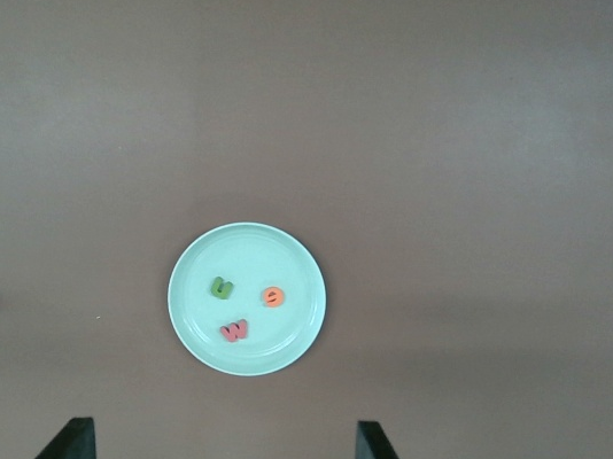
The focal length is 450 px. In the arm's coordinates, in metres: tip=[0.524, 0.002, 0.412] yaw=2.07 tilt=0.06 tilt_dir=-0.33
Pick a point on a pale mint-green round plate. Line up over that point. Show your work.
Pale mint-green round plate: at (254, 256)
Where the gripper would land: (261, 266)
Gap right in the image ≈ -0.009 m
Gap up in the image ≈ 0.013 m
Image right, in the arm's axes = (cos(yaw), sin(yaw)) = (cos(2.07), sin(2.07)) = (-0.479, 0.878)
Image up, in the arm's axes = (-sin(yaw), cos(yaw)) = (-0.878, -0.479)
Move = gap right * image right + gap up * image up = -0.009 * (-0.479, 0.878) + 0.013 * (-0.878, -0.479) = (-0.007, -0.014) m
New position = tip + move = (0.524, 0.002) + (-0.007, -0.014) = (0.517, -0.012) m
Distance to move = sqrt((-0.007)^2 + (-0.014)^2) = 0.016 m
Already lined up (within 0.02 m)? 0.016 < 0.02, so yes
